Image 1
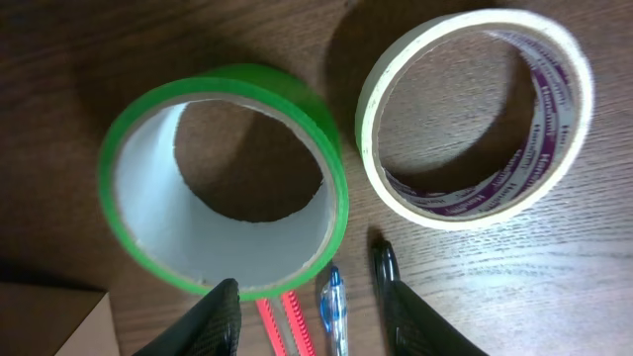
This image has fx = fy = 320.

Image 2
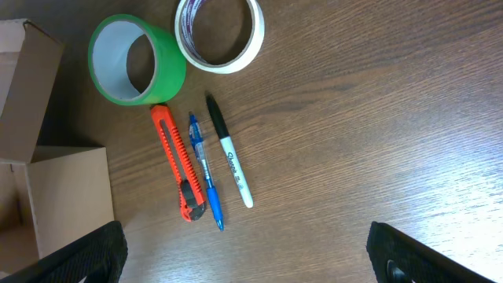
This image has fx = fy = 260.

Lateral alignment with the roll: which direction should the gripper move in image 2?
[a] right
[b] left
b
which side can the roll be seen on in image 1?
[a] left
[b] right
b
